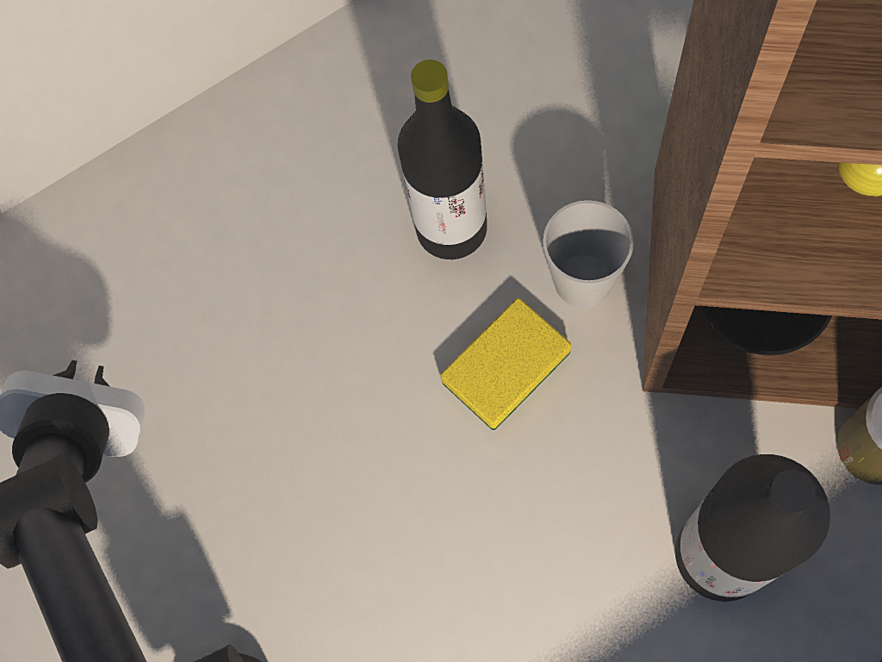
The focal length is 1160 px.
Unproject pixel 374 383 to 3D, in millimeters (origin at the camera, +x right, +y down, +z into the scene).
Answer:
(-68, 53, 1179)

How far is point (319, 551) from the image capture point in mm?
1128

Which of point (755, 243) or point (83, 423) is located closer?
point (755, 243)

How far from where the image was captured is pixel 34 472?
919 millimetres

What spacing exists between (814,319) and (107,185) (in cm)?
75.8

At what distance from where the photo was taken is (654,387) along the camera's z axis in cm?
114.0

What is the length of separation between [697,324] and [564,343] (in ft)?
0.441

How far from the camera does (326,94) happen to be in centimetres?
129.2

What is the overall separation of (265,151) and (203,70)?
0.366 feet

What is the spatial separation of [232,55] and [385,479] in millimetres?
502

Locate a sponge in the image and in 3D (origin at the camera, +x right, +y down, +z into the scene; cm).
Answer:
(506, 363), at (6.4, 3.2, 114.9)

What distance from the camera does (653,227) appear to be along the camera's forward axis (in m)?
1.188

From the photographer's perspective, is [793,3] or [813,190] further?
[813,190]

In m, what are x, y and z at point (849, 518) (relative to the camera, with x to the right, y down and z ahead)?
(0.388, 0.178, 1.103)

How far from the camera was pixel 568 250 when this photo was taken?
118.9 cm

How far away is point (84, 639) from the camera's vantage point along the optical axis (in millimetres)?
806

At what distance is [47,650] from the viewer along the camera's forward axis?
111.5cm

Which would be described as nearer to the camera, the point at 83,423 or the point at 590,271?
the point at 83,423
